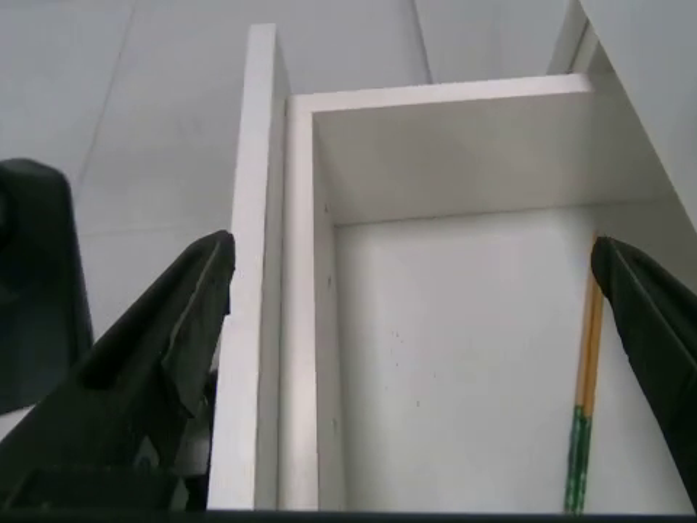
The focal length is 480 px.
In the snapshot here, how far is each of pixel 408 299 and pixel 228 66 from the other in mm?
868

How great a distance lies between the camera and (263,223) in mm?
243

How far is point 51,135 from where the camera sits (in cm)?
100.6

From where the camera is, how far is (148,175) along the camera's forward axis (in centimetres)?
91.9

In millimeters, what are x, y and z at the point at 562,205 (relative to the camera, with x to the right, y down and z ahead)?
(192, -50, 405)

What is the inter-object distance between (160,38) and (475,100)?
1.071m

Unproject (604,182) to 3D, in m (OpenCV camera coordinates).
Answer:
(0.218, -0.067, 0.381)

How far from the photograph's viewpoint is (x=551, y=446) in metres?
0.311

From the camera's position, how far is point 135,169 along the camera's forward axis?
93.3cm

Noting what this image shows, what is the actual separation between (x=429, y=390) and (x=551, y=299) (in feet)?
0.401

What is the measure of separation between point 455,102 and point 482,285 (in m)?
0.147

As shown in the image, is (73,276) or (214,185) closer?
(73,276)

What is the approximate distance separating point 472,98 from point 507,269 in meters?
0.144

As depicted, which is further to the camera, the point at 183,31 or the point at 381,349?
the point at 183,31

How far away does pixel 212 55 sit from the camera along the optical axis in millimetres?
1077

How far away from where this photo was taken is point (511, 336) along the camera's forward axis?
353mm

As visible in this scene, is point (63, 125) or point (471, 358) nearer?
point (471, 358)

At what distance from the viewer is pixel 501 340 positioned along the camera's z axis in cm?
35.2

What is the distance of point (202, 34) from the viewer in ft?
3.696

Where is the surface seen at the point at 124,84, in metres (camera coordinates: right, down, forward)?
(-0.496, -0.393, 1.070)

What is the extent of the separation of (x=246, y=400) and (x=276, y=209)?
0.112 meters
